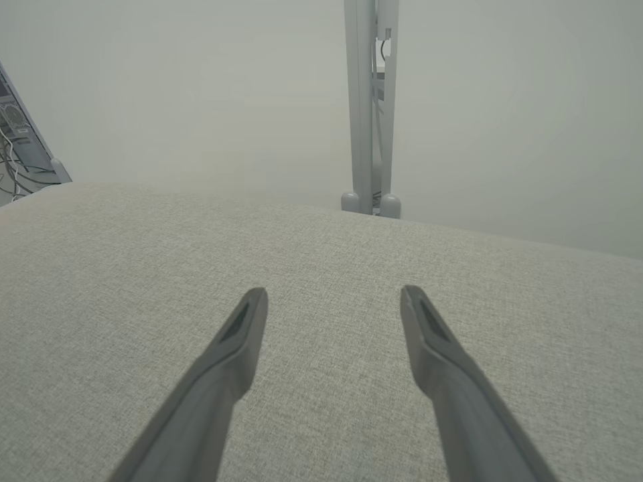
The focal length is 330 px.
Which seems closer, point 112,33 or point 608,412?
point 608,412

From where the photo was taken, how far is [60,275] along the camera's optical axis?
29.2cm

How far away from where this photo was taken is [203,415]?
6.5 cm

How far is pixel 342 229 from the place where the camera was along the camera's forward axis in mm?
326

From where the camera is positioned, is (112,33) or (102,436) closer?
(102,436)

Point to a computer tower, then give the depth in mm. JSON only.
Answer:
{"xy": [1, 127], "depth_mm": 1355}

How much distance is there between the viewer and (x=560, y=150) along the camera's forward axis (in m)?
0.455

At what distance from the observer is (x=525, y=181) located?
0.501 meters

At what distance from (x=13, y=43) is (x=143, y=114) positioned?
41.3cm

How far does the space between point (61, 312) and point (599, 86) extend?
0.616m

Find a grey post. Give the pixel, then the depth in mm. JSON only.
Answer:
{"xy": [365, 102], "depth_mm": 540}

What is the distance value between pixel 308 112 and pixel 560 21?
1.222ft

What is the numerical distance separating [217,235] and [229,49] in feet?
1.358

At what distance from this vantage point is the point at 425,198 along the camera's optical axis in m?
0.596

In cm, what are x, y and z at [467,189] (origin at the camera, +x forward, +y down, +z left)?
(55.1, -8.6, -24.3)

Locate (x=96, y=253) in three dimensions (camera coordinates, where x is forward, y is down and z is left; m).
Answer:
(0.318, 0.012, 0.214)

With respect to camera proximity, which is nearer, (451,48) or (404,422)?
(404,422)

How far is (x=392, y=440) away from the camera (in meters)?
0.156

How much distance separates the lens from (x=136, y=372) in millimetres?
200
